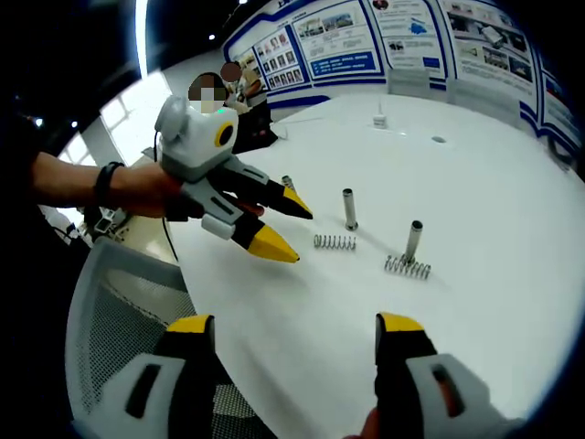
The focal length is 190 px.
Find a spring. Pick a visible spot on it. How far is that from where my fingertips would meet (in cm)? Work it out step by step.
Where the fingertips would meet: at (301, 314), depth ≈ 12.5 cm
Spring: at (324, 241), depth ≈ 24.2 cm
Forward = object depth - fingertip depth = 24.2 - 12.5 = 11.7 cm
Right of the fingertips ≈ 3.2 cm
Down from the fingertips ≈ -4.2 cm
Distance = √(forward² + right² + down²) = √(11.7² + 3.2² + (-4.2)²) = 12.8 cm
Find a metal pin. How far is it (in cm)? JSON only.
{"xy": [417, 226], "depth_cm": 14.8}
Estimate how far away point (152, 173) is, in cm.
15.5
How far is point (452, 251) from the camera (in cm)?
17.1
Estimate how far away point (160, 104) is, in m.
2.721
